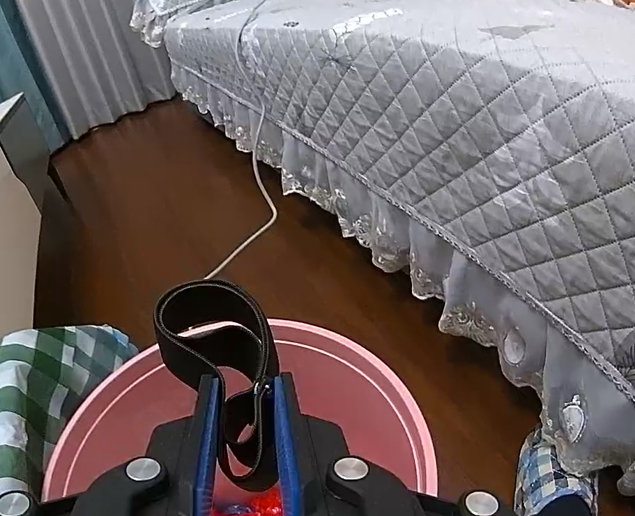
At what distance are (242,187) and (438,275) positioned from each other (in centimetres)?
67.8

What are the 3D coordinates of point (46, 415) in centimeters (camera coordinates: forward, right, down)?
(25.7, -20.0, 11.8)

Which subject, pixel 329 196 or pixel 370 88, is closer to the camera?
pixel 370 88

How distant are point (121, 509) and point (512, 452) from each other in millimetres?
531

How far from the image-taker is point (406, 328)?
649mm

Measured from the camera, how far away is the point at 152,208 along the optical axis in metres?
1.102

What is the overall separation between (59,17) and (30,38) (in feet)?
0.556

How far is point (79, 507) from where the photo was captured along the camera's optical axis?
0.055 m

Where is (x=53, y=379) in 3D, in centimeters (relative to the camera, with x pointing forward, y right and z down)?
(29.0, -21.3, 9.9)

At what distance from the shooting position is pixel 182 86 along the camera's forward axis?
4.523 feet

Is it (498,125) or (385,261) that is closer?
(498,125)

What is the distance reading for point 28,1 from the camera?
1355 millimetres

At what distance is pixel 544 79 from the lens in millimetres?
282

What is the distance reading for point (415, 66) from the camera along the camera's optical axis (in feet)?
1.315

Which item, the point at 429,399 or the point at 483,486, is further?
the point at 429,399

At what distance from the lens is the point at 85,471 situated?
24.5 centimetres

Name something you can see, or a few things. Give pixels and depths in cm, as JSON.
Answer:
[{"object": "pink bin", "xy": [105, 421], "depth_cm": 27.2}]

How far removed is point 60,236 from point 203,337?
46.86 inches
